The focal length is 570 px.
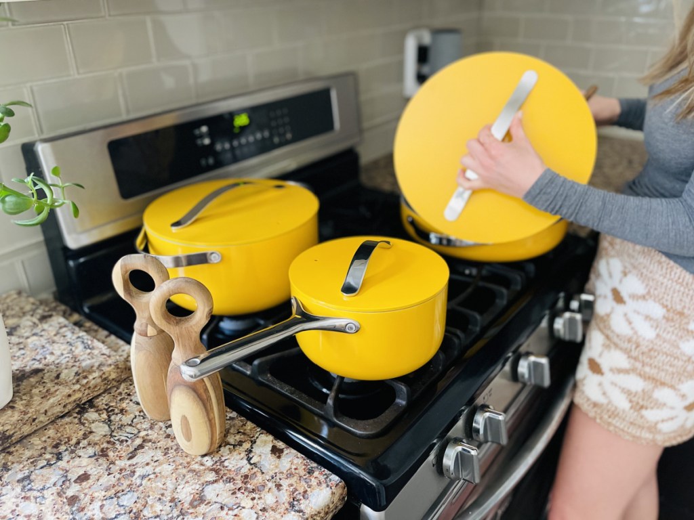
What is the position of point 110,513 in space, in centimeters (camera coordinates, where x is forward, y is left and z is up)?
(56, 23, -25)

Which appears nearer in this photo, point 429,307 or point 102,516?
point 102,516

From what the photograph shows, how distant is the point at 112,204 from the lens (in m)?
0.90

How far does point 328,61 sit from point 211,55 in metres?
0.32

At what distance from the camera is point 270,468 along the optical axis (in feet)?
2.01

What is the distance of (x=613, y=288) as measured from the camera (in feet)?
3.16

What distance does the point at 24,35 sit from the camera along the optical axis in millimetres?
807

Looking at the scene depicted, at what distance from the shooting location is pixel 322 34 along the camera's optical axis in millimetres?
1256

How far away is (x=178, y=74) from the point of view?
1.02 meters

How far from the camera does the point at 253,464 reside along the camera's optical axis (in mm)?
617

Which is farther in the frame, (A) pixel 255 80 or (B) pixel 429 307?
(A) pixel 255 80

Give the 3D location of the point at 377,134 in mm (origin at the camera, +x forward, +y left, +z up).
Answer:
(1540, -83, 339)

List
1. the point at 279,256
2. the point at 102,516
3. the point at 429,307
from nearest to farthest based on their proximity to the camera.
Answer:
the point at 102,516, the point at 429,307, the point at 279,256

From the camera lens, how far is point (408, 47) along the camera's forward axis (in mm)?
1457

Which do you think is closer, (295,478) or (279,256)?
(295,478)

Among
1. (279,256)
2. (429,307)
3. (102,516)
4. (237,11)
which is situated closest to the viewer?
(102,516)

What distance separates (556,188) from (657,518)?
0.93 meters

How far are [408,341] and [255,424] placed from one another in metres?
0.21

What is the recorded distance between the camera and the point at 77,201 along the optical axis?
86 centimetres

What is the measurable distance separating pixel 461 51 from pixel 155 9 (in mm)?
806

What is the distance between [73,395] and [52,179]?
1.05ft

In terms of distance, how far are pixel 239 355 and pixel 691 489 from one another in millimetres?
1204

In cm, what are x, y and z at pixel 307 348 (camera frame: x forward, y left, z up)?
(69, 5, -11)
